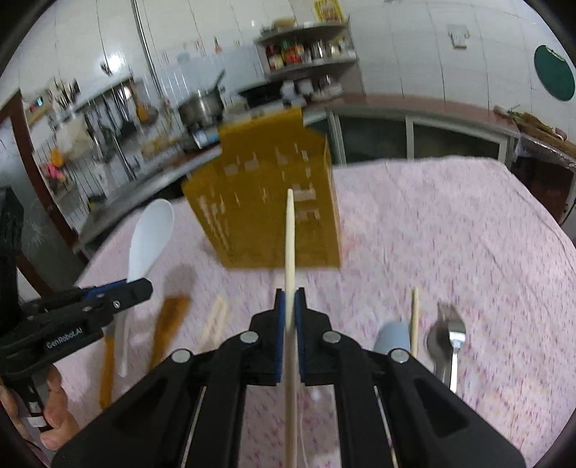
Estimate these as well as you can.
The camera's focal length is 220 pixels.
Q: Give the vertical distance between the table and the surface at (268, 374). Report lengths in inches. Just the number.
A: 5
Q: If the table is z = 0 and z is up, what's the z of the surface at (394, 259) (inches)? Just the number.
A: 0
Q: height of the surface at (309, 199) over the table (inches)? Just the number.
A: 4
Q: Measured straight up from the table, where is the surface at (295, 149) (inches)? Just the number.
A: 4
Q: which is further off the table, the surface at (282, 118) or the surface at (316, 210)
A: surface at (282, 118)
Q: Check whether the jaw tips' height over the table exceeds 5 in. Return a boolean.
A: false
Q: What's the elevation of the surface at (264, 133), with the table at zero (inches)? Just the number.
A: 6
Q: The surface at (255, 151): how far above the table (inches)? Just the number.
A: 5
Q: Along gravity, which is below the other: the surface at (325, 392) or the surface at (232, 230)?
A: surface at (325, 392)
